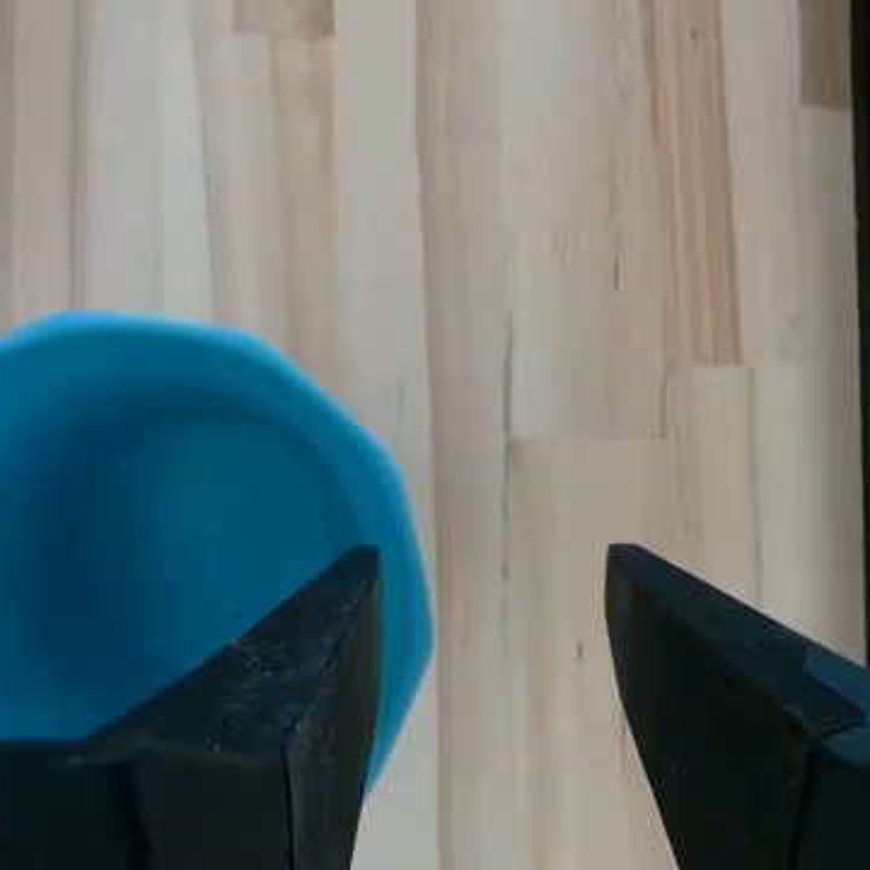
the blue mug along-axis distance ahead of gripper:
3 in.
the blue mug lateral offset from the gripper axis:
Left 4 in.
